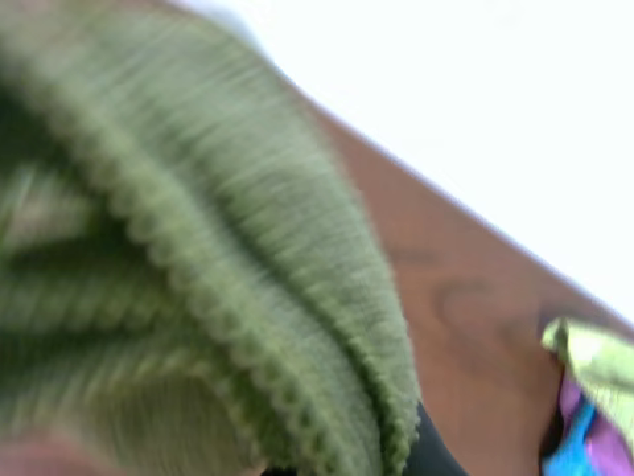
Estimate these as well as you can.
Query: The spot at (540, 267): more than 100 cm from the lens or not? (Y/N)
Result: N
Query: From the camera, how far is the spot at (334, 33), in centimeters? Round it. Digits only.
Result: 31
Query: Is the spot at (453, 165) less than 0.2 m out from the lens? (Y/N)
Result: N
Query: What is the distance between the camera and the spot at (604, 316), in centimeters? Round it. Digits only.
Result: 59
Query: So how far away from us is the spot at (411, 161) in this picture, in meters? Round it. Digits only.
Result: 0.40
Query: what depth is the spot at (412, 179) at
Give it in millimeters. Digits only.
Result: 395
